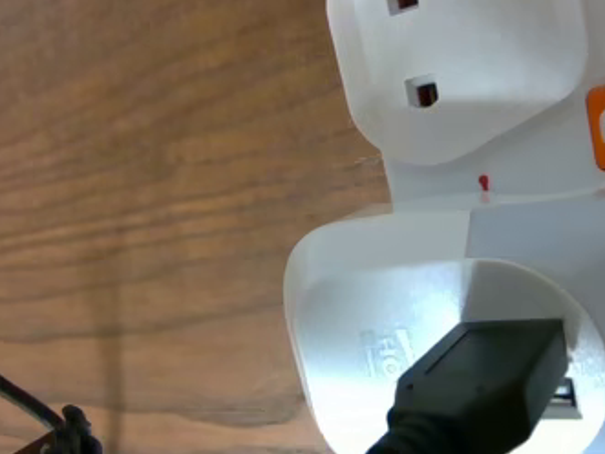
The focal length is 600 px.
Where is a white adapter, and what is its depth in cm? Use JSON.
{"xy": [523, 30], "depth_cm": 10.5}
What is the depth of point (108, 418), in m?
0.22
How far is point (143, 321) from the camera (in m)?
0.20
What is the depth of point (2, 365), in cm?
23.9
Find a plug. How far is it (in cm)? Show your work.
Pixel: (454, 8)
Edges: (335, 48), (582, 11)
Size in the image = √((582 - 335)² + (48 - 11)²) = 250 px
Actual size ≈ 4.6 cm
Distance from the camera = focal length × actual size / size in the image = 600 × 4.6 / 250 = 11.0 cm
